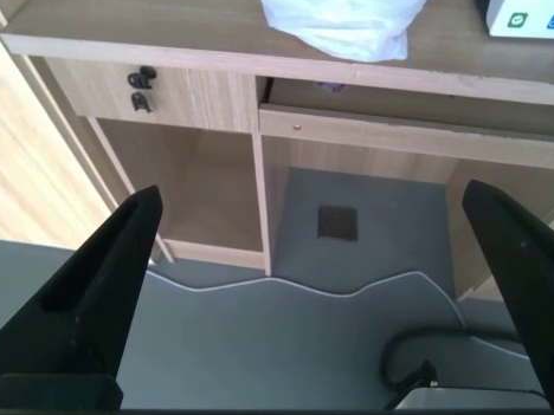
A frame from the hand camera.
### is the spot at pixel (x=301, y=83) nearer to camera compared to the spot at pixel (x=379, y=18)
No

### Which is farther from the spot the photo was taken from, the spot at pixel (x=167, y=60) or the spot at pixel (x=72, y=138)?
I think the spot at pixel (x=72, y=138).

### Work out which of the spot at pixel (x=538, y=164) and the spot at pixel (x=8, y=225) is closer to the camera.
The closer one is the spot at pixel (x=538, y=164).

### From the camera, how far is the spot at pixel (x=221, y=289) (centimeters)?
Roughly 110.0 cm.

